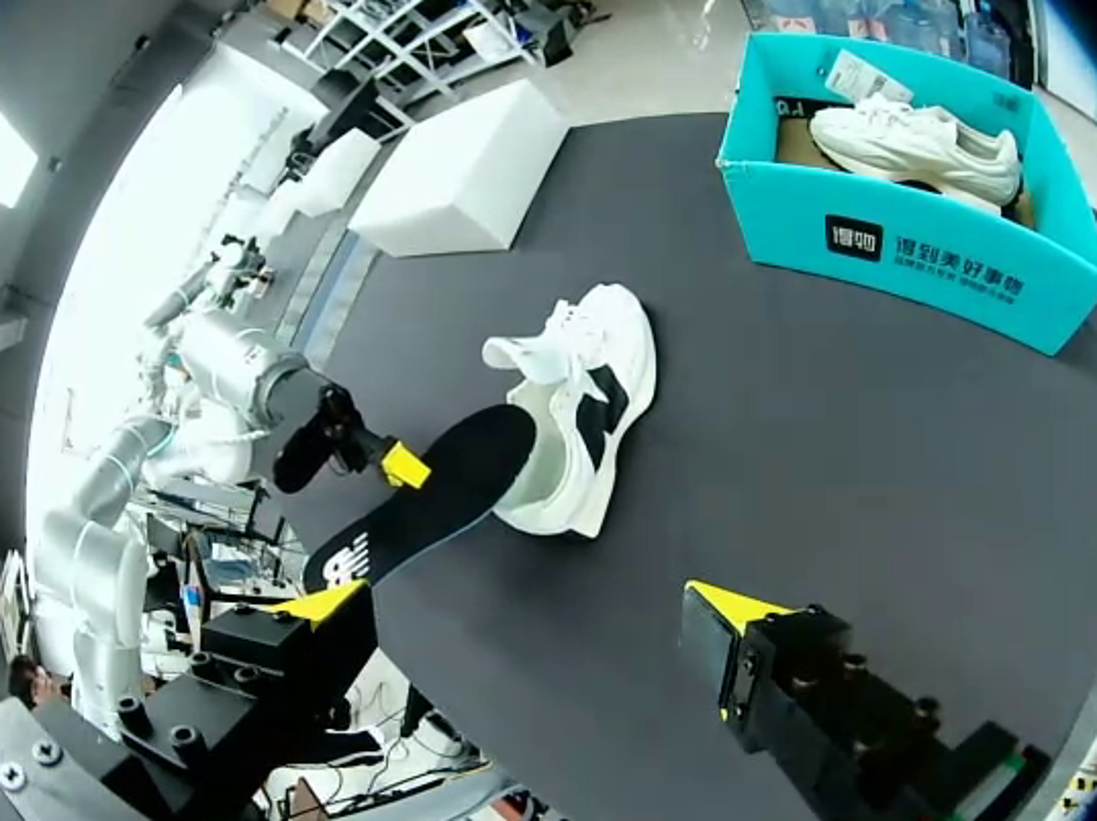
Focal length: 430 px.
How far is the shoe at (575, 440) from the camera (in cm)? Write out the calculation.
Real span ≈ 24.6 cm
Endpoints: (565, 304), (583, 534)
Span in the image = sqrt((583 - 565)^2 + (534 - 304)^2) = 231 px
Depth = focal length * real span / span in the image = 430 * 24.6 / 231 = 45.8 cm
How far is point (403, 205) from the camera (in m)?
0.644
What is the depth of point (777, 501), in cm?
34.9
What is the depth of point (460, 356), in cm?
65.6
